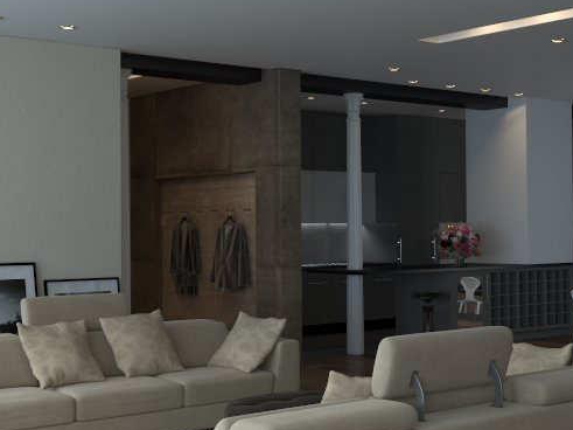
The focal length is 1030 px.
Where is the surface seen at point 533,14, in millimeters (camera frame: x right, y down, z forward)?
(1865, -1508, 7755)

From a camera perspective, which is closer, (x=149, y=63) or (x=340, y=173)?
(x=149, y=63)

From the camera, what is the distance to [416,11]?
7618 millimetres

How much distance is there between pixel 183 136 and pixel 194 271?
60.0 inches

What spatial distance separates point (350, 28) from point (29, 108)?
8.98 ft

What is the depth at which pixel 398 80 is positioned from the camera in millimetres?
11176

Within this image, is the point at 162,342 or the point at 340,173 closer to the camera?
the point at 162,342

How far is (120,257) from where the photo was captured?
9.14 meters

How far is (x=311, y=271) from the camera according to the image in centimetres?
1171

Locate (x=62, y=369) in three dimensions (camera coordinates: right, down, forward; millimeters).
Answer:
(-1452, 1003, 6750)

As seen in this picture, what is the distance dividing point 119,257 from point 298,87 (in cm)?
263

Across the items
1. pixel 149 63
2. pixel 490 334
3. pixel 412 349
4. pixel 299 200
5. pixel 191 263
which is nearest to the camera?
pixel 412 349

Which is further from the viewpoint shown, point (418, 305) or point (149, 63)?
point (418, 305)

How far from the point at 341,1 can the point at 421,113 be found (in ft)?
24.2

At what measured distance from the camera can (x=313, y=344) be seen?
1253cm

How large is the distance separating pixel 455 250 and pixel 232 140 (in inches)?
125

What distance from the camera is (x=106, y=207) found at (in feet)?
29.8

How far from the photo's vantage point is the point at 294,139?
1039 centimetres

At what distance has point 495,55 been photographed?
9.61m

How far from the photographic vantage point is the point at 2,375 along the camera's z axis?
22.0 feet

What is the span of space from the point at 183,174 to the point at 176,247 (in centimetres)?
84

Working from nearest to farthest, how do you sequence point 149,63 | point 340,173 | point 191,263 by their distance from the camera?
point 149,63
point 191,263
point 340,173

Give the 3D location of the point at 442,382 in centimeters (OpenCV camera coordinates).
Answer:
(68, 73, 450)
